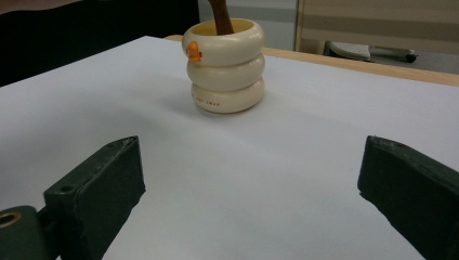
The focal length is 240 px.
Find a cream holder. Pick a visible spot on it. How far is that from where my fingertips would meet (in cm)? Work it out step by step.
Where the fingertips would meet: pixel (247, 143), depth: about 11.2 cm
Cream holder: pixel (225, 67), depth: about 27.4 cm
Ahead = object depth - fingertip depth = 27.4 - 11.2 = 16.2 cm
Right of the fingertips: about -1.3 cm
Down from the fingertips: about -7.9 cm
Total distance = sqrt(ahead^2 + right^2 + down^2) = sqrt(16.2^2 + (-1.3)^2 + (-7.9)^2) = 18.1 cm
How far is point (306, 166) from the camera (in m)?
0.229
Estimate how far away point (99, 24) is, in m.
1.159
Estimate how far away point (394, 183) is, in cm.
7.4
